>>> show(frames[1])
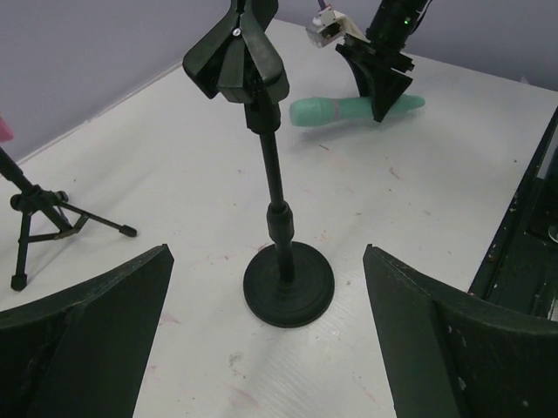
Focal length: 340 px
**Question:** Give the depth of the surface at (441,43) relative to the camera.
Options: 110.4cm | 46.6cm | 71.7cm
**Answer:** 71.7cm

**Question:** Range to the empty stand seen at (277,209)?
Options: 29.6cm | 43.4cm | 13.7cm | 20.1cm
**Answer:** 29.6cm

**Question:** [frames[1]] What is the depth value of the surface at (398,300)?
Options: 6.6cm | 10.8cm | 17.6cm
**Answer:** 10.8cm

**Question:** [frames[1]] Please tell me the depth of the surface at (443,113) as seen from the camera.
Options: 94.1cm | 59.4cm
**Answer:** 59.4cm

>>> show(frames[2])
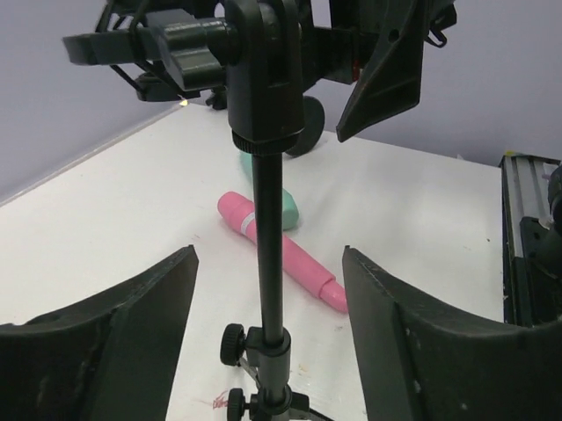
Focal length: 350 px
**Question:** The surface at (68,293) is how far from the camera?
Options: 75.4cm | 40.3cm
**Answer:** 40.3cm

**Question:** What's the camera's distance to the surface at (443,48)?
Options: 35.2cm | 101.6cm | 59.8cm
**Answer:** 59.8cm

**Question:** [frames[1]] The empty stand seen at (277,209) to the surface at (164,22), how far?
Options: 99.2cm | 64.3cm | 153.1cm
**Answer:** 64.3cm

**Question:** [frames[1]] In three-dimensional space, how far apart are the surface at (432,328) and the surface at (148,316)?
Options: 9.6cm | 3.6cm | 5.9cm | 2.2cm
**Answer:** 9.6cm

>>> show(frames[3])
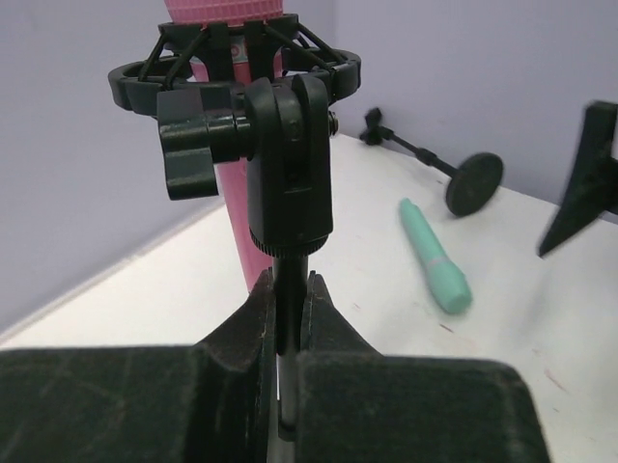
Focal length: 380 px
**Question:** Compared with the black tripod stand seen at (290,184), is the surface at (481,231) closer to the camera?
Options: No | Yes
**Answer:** No

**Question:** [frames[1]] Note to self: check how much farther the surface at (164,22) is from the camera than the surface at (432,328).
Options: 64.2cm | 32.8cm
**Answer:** 64.2cm

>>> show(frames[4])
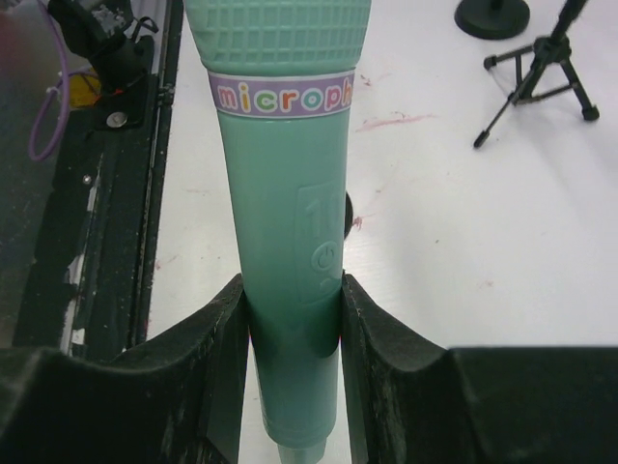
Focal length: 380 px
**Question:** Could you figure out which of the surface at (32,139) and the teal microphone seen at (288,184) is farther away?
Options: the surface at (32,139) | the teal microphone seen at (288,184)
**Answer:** the surface at (32,139)

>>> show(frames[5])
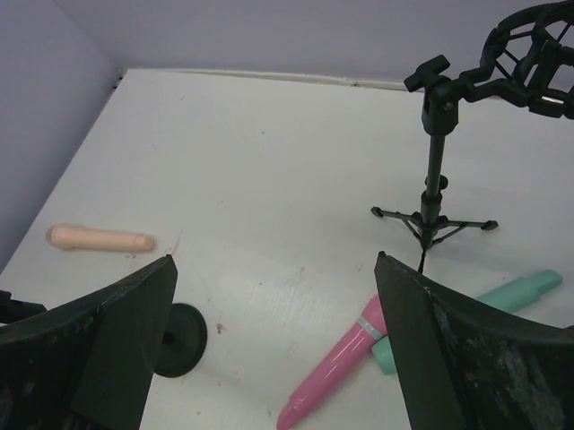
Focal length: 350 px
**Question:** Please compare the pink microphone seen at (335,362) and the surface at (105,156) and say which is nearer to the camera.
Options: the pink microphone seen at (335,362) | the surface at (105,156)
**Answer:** the pink microphone seen at (335,362)

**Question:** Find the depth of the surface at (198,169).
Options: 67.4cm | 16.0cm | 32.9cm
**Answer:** 67.4cm

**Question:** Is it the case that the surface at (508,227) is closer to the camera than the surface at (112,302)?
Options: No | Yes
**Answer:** No

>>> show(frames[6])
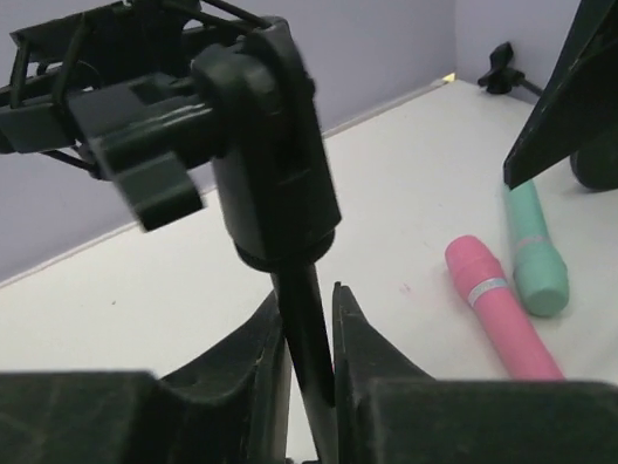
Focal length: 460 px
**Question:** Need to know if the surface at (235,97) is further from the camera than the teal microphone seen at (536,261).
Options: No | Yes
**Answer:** No

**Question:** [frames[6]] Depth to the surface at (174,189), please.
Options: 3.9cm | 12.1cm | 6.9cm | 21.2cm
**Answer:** 6.9cm

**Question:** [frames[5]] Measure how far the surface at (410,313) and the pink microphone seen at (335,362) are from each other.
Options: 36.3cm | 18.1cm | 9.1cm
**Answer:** 36.3cm

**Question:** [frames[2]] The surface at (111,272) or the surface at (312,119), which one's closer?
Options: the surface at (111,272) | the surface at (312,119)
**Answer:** the surface at (111,272)

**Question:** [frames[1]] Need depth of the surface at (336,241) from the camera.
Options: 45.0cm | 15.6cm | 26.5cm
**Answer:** 45.0cm

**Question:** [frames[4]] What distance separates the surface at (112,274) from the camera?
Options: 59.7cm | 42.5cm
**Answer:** 42.5cm

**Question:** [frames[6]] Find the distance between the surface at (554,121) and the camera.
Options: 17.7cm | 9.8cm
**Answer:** 17.7cm

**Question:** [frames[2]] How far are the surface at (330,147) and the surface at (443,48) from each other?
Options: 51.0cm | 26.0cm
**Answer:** 26.0cm

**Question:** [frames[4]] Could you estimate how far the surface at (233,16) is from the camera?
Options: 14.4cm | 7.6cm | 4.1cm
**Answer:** 7.6cm

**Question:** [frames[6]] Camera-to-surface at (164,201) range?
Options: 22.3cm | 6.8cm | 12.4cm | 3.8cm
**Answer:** 6.8cm

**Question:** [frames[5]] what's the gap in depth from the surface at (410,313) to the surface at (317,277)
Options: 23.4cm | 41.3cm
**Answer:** 41.3cm

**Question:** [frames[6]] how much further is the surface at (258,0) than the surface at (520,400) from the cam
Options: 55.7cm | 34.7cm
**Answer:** 55.7cm

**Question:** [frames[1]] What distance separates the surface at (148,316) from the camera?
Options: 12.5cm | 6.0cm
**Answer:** 12.5cm

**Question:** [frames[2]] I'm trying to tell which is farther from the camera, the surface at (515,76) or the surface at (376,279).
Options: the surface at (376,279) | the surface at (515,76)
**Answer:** the surface at (515,76)

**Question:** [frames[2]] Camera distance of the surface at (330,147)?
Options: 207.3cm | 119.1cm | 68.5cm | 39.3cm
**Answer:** 68.5cm

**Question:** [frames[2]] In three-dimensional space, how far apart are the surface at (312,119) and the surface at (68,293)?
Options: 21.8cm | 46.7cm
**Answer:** 46.7cm

